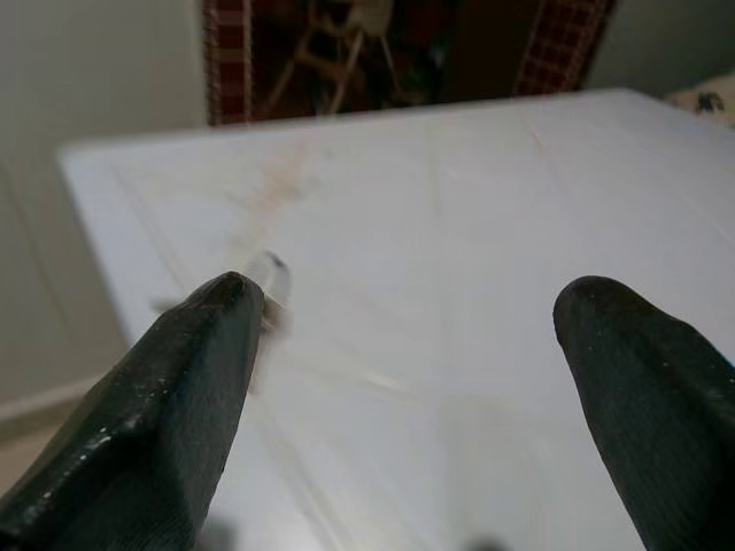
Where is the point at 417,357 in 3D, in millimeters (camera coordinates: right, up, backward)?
(23, -42, -215)

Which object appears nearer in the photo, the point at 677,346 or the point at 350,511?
the point at 677,346

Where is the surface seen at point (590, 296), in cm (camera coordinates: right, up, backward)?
(4.4, -0.6, -9.0)

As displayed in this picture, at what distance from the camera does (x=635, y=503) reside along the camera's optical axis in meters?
0.07

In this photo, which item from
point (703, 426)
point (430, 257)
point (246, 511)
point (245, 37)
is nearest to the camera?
point (703, 426)

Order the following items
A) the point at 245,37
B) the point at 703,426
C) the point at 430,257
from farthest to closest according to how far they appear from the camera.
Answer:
the point at 245,37 > the point at 430,257 > the point at 703,426

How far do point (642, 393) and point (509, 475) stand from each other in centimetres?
11.8

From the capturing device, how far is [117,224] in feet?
0.88

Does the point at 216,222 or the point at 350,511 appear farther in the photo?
the point at 216,222

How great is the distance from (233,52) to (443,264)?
0.57 m

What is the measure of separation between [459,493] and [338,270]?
13.4 cm

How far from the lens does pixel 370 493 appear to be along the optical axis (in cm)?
16.0

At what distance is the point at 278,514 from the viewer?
14.9 cm

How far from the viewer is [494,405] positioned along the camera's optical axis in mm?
198

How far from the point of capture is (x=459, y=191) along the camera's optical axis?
0.36 metres

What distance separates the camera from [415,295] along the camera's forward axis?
25.1cm

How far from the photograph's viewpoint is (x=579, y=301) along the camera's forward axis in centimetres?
9.3

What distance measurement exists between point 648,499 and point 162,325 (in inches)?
3.17

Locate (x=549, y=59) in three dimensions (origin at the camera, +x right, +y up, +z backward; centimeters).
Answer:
(46.2, 53.4, -117.1)

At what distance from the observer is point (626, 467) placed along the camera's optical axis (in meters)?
0.08

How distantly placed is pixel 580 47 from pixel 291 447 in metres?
1.24
